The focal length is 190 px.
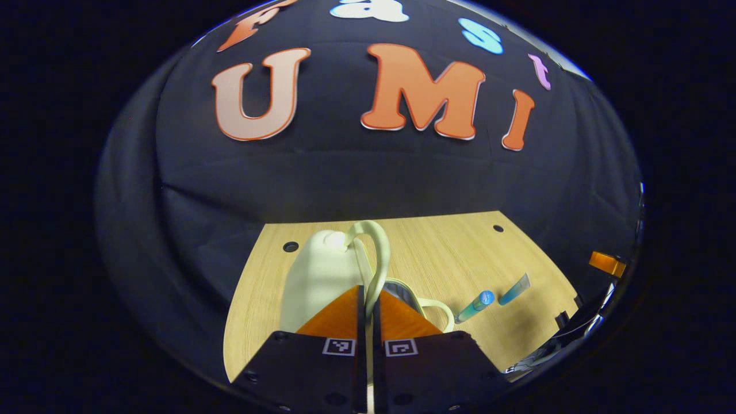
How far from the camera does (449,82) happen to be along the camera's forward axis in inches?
13.48

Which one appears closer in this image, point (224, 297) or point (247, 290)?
point (247, 290)

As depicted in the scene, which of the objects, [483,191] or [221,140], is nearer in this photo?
[221,140]

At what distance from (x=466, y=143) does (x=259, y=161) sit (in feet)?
2.182

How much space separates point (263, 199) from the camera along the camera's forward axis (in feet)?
1.882

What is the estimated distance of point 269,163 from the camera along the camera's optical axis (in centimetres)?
50.0

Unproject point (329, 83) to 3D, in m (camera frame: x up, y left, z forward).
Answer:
(0.372, 0.098, 0.360)

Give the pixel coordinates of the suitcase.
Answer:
(321, 276)

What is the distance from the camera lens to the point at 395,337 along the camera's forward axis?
0.232ft

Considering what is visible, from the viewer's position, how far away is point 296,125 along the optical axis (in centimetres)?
43.4

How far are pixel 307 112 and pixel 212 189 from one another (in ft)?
1.565

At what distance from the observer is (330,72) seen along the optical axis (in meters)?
0.338

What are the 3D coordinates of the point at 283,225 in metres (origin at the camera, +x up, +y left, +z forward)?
(-0.064, 0.315, 0.638)

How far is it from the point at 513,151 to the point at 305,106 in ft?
2.280

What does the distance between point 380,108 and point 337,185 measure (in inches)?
11.66

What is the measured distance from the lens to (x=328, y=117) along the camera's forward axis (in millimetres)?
432

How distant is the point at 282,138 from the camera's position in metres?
0.454

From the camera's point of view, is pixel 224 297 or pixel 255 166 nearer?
pixel 255 166
